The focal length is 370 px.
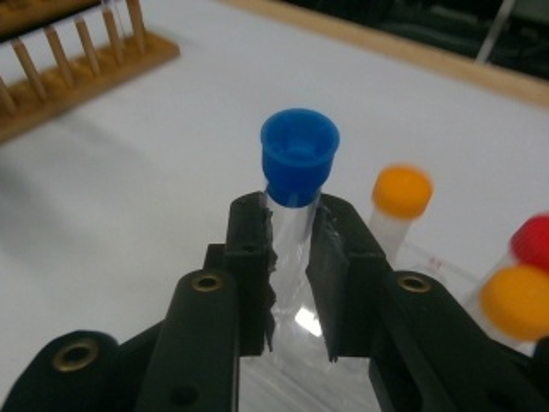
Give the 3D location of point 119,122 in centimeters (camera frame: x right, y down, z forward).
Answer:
(-15.2, -8.1, 35.5)

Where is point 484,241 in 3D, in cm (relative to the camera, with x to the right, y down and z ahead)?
(15.2, 2.5, 27.9)

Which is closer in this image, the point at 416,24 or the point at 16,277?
the point at 16,277

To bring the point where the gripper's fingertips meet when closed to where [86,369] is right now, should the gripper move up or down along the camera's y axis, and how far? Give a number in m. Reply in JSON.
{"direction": "down", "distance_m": 0.018}

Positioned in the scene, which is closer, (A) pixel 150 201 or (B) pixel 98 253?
(B) pixel 98 253

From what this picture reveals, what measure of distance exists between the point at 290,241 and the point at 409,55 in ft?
1.582

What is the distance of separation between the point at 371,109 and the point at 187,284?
35.2cm

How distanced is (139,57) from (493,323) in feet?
1.358

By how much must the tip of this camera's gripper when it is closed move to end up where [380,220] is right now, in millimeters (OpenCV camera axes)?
(40, -1, 40)

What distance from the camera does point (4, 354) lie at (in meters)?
0.207

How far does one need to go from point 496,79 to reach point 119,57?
44.0 centimetres

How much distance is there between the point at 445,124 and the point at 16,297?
0.385 meters

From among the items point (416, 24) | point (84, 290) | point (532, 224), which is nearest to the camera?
point (532, 224)

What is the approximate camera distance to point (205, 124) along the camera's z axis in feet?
1.172

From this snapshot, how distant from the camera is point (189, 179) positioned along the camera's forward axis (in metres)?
0.308

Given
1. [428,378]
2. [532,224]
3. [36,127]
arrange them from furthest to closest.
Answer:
[36,127]
[532,224]
[428,378]

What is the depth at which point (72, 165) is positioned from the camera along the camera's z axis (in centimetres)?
31.4

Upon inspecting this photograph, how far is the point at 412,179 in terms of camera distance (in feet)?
0.475

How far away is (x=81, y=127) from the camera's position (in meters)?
0.348

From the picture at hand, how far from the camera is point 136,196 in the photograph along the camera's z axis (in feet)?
0.962

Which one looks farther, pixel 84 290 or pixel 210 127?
pixel 210 127

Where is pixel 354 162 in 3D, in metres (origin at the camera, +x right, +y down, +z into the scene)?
(0.069, -0.038, 0.330)

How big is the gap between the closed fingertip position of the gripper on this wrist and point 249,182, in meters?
0.199

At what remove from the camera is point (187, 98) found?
385mm

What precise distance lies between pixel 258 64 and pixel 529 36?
192.2cm

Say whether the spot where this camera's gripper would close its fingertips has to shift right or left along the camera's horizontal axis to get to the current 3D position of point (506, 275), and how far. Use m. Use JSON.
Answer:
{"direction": "right", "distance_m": 0.070}

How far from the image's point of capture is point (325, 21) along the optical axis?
56.0 centimetres
